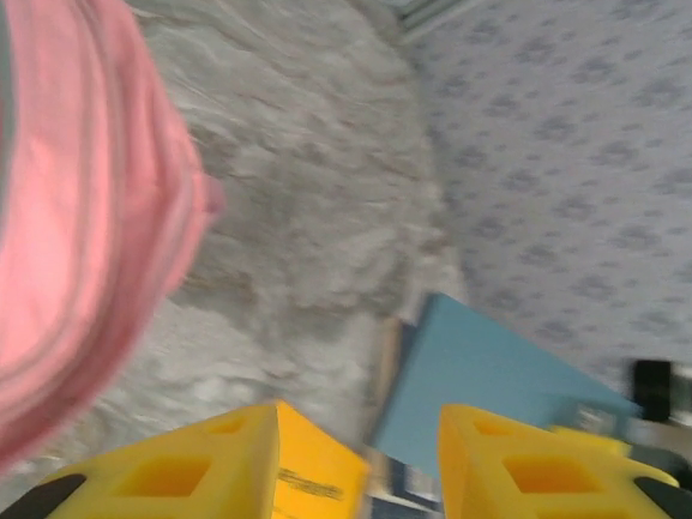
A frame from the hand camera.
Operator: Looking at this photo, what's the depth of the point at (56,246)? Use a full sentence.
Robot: The point at (56,246) appears at a camera distance of 8.9 inches.
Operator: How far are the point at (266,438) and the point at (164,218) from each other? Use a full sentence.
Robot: Going straight from the point at (266,438) to the point at (164,218) covers 8.6 inches.
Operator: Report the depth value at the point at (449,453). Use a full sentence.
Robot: From the lens, the point at (449,453) is about 3.4 inches away.
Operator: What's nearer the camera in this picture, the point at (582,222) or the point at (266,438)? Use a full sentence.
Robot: Between the point at (266,438) and the point at (582,222), the nearer to the camera turns out to be the point at (266,438).
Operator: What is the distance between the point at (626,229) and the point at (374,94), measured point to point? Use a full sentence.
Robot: The Euclidean distance from the point at (626,229) to the point at (374,94) measures 15.1 inches.
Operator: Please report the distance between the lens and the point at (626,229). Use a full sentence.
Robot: The camera's distance to the point at (626,229) comes out to 24.5 inches.
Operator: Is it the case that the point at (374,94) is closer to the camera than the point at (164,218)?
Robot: No.
